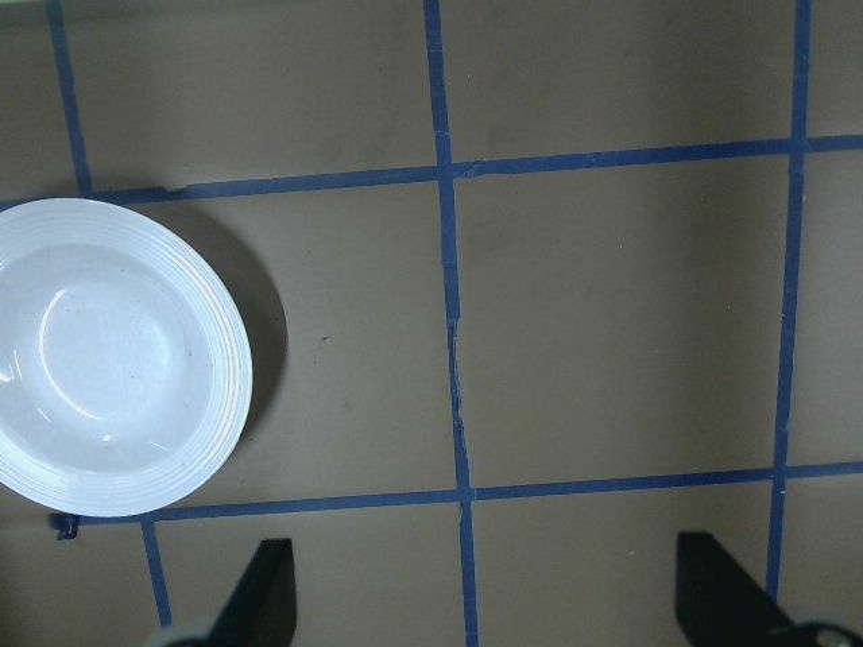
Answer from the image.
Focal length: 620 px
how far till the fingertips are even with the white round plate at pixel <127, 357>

Approx. 28cm

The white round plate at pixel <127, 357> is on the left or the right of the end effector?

Left

